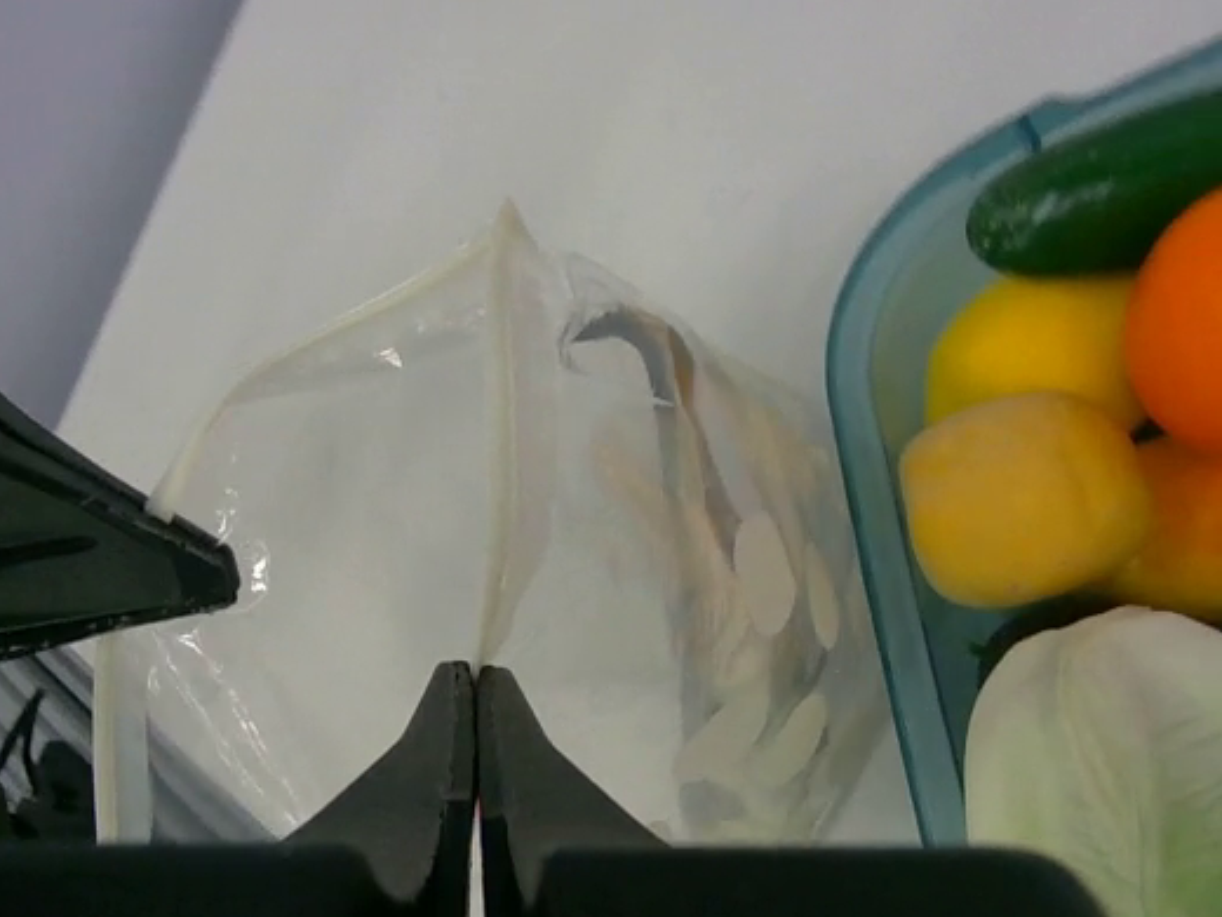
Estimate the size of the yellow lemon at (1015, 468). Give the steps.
Physical span ≈ 5.7 cm
Opposite edges: (995, 399), (1053, 593)
Span in pixels = √((1053 - 995)² + (593 - 399)²) = 202 px
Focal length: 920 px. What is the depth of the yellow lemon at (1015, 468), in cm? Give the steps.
Distance = focal length × physical span / span in pixels = 920 × 5.7 / 202 = 26.0 cm
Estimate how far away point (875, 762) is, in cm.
24.3
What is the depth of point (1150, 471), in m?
0.269
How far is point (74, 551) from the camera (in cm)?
22.2
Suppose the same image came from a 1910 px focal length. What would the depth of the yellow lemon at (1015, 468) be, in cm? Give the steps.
Distance = focal length × physical span / span in pixels = 1910 × 5.7 / 202 = 53.9 cm
